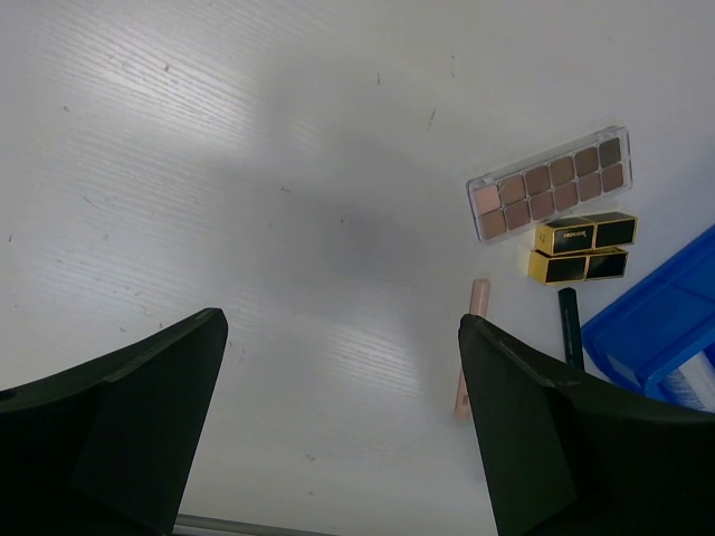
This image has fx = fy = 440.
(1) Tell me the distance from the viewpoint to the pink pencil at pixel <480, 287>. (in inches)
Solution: ~14.1 inches
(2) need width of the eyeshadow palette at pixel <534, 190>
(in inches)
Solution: ~2.0 inches
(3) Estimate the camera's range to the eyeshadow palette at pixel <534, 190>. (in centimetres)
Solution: ~33.4 centimetres
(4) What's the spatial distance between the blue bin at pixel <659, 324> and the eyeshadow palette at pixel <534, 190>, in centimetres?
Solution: ~15.0 centimetres
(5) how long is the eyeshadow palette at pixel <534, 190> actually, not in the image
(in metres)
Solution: ~0.134 metres
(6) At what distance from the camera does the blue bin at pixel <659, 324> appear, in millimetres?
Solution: ~348 millimetres
